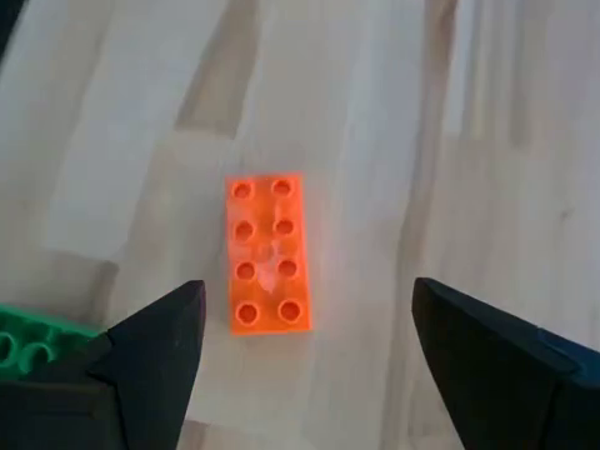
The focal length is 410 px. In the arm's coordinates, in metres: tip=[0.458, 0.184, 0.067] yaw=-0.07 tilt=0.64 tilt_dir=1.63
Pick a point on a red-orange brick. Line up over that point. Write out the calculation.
Red-orange brick: at (268, 254)
Going straight down, the gripper lands at: (315, 311)
Error right in the image ≈ -0.017 m
Error up in the image ≈ 0.021 m
Image right, in the arm's axes = (cos(yaw), sin(yaw)) = (cos(-0.07), sin(-0.07)) = (0.998, -0.070)
Image up, in the arm's axes = (-sin(yaw), cos(yaw)) = (0.070, 0.998)
Move = error right × image right + error up × image up = -0.017 × (0.998, -0.070) + 0.021 × (0.070, 0.998) = (-0.015, 0.022) m
Goal = tip + move = (0.458, 0.184) + (-0.015, 0.022) = (0.443, 0.206) m
Length of the move = √((-0.015)² + 0.022²) = 0.027 m
Lined up to begin with (within 0.02 m)? 0.027 ≥ 0.02, so no
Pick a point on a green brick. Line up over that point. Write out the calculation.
Green brick: at (11, 344)
Going straight down, the gripper lands at: (315, 311)
Error right in the image ≈ -0.119 m
Error up in the image ≈ -0.014 m
Image right, in the arm's axes = (cos(yaw), sin(yaw)) = (cos(-0.07), sin(-0.07)) = (0.998, -0.070)
Image up, in the arm's axes = (-sin(yaw), cos(yaw)) = (0.070, 0.998)
Move = error right × image right + error up × image up = -0.119 × (0.998, -0.070) + (-0.014) × (0.070, 0.998) = (-0.120, -0.006) m
Goal = tip + move = (0.458, 0.184) + (-0.120, -0.006) = (0.338, 0.178) m
Length of the move = √((-0.120)² + (-0.006)²) = 0.120 m
Lined up to begin with (within 0.02 m)? 0.120 ≥ 0.02, so no
